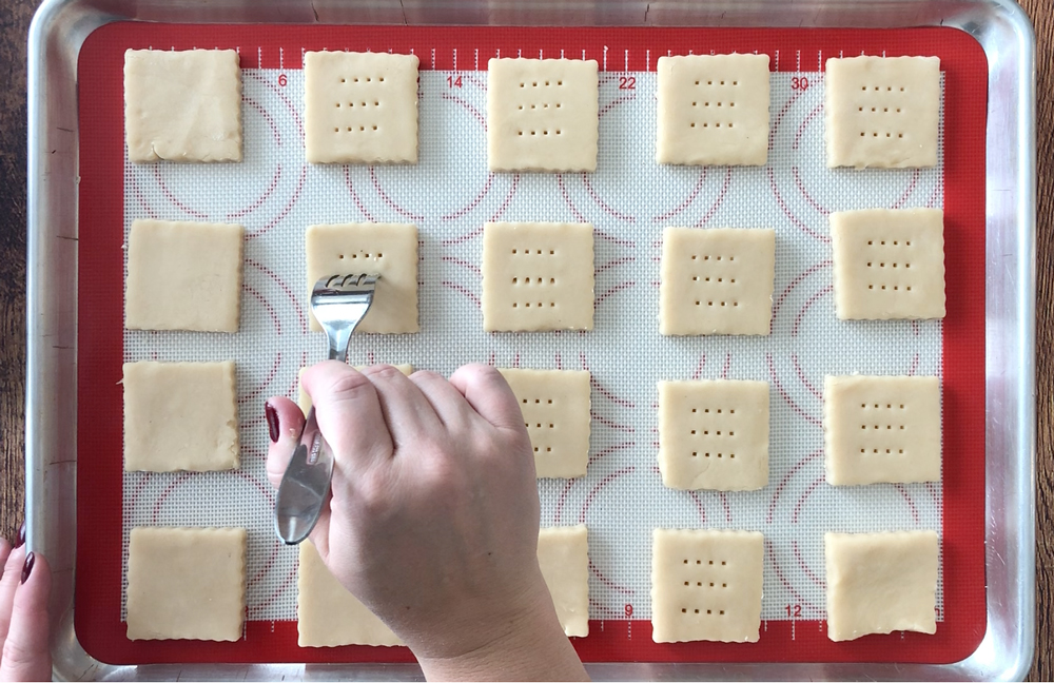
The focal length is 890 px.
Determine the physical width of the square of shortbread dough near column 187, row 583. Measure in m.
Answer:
0.06 m
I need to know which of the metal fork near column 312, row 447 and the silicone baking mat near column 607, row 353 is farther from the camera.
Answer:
the silicone baking mat
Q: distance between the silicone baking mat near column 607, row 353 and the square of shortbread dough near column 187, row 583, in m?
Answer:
0.23 m
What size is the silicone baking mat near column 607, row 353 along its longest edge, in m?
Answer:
0.45 m
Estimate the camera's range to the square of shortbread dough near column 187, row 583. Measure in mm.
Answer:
430 mm
